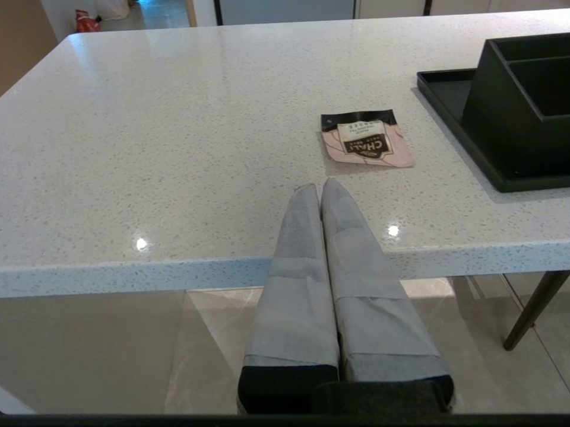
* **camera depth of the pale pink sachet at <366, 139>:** 42.7 centimetres
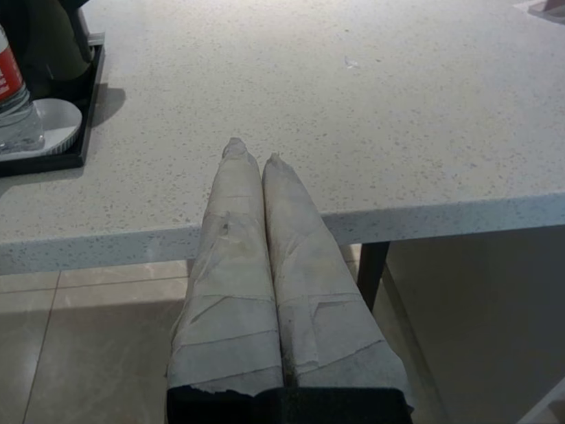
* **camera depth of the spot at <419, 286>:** 111.9 centimetres
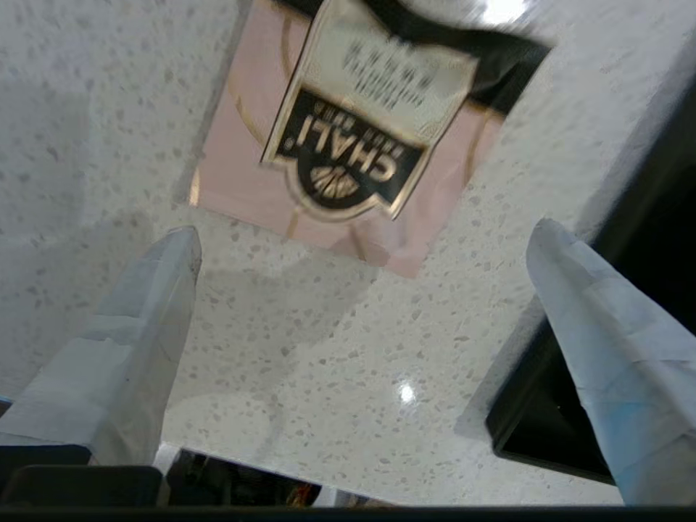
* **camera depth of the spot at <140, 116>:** 15.6 centimetres
